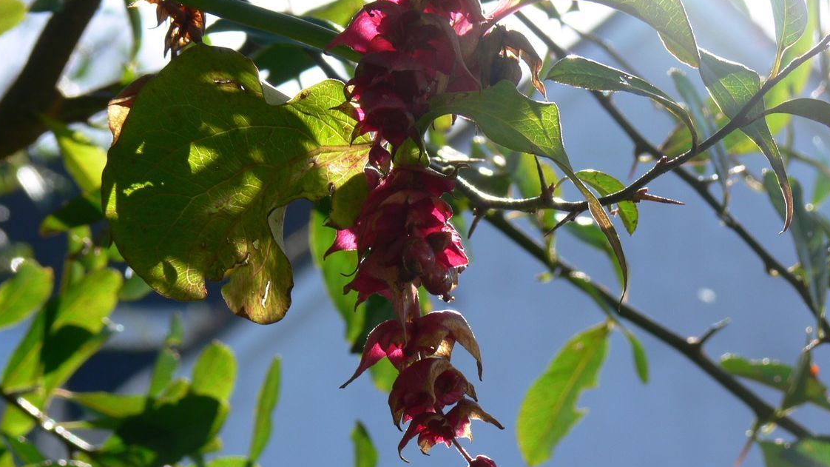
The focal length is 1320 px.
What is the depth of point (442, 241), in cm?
26.9
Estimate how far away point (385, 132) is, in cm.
26.9
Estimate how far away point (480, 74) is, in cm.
27.5
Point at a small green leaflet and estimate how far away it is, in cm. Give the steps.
Position in the image: (223, 178)
Endpoints: (157, 289), (323, 81)
Size in the image = √((323 − 157)² + (289 − 81)²) = 266 px
True size ≈ 5.8 cm
Distance = focal length × true size / size in the image = 1320 × 5.8 / 266 = 28.8 cm
